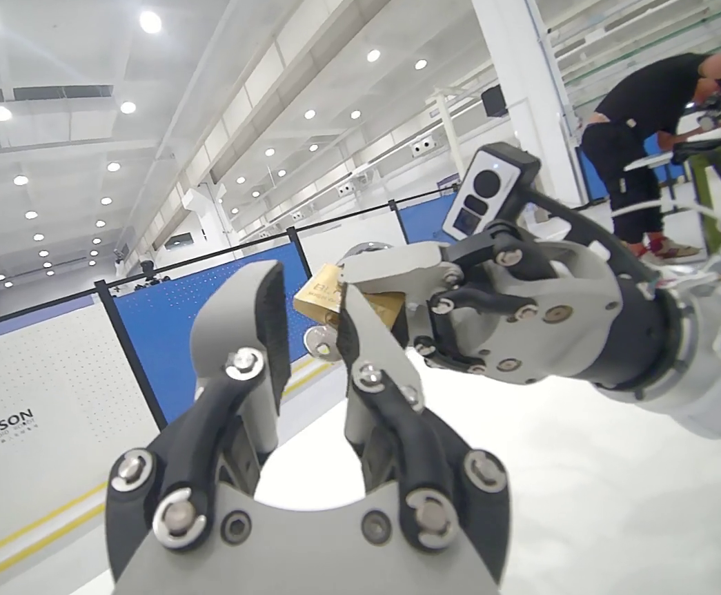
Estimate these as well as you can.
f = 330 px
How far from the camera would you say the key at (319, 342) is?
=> 0.5 feet
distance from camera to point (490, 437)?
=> 1.5 feet
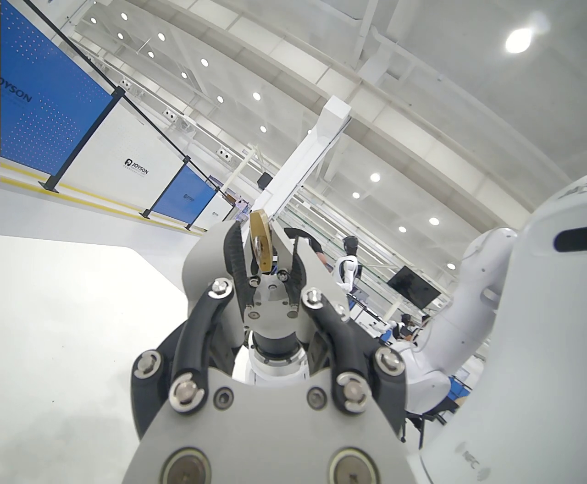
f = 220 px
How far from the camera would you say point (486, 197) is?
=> 11.2 feet
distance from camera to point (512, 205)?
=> 10.9 feet
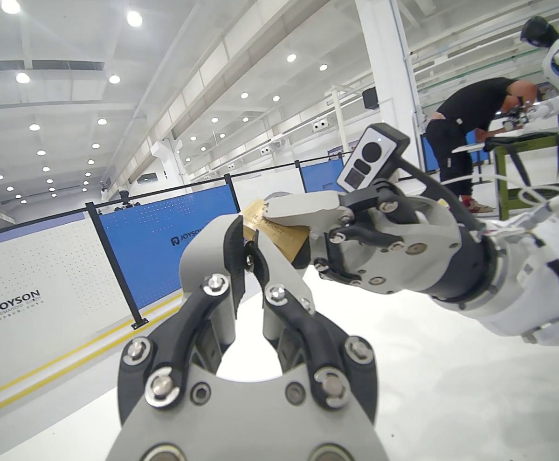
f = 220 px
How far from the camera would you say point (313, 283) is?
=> 2.1 feet
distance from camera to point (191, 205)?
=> 7.5 feet
